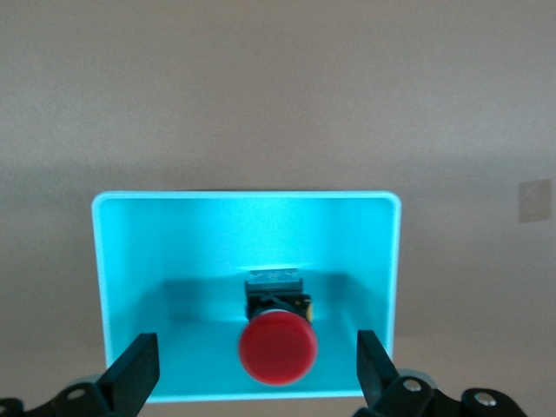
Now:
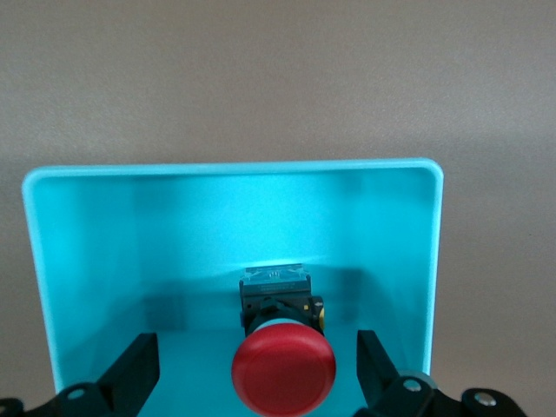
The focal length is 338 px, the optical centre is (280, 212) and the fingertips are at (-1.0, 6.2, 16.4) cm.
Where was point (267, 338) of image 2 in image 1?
[264, 323]
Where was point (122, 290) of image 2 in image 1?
[152, 283]
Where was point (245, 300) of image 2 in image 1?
[249, 295]
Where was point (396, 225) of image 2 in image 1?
[370, 240]
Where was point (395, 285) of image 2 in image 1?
[369, 288]
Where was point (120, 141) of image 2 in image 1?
[152, 165]
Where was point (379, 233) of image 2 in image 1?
[358, 245]
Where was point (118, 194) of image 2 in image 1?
[152, 209]
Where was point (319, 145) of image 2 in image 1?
[313, 172]
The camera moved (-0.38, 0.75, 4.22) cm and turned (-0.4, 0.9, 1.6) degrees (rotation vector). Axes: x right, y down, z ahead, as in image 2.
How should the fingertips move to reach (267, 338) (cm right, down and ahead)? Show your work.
Match in image 1: (264, 323)
Lens distortion: small
Without the rotation = (264, 323) rotated by (0.4, -0.9, -1.6) degrees = (262, 321)
Parallax in y = 321 - 338 = -17 px
Pixels from centre = 321 - 212 = 109 px
Depth = (focal length * move down - pixels from centre * move ahead) / parallax = (338 * 0.75 - 109 * 4.22) / (-17) = (253.5 - 459.98) / (-17) = -206.48 / (-17) = 12.1 cm
Right of the camera = (x - centre x) * depth / focal length = (267 - 280) * 12.1 / 338 = -0.5 cm
Down from the camera = (y - centre y) * depth / focal length = (338 - 212) * 12.1 / 338 = 4.5 cm
Offset = (right, down, depth) - fingertips = (-0.5, 4.5, 12.1) - (-1.0, 6.2, 16.4) = (0.5, -1.7, -4.3) cm
Between the fingers? no
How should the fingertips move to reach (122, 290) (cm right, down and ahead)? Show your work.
Match in image 1: (152, 283)
Lens distortion: small
Without the rotation = (152, 283) rotated by (0.4, -0.9, -1.6) degrees = (148, 285)
Parallax in x = 148 - 122 = 26 px
Pixels from centre = 148 - 280 = -132 px
Depth = (focal length * move right - pixels from centre * move ahead) / parallax = (338 * (-0.38) - (-132) * 4.22) / 26 = (-128.44 - (-557.04)) / 26 = 428.6 / 26 = 16.5 cm
Right of the camera = (x - centre x) * depth / focal length = (122 - 280) * 16.5 / 338 = -7.7 cm
Down from the camera = (y - centre y) * depth / focal length = (290 - 212) * 16.5 / 338 = 3.8 cm
Offset = (right, down, depth) - fingertips = (-7.7, 3.8, 16.5) - (-1.0, 6.2, 16.4) = (-6.7, -2.4, 0.1) cm
Between the fingers? no
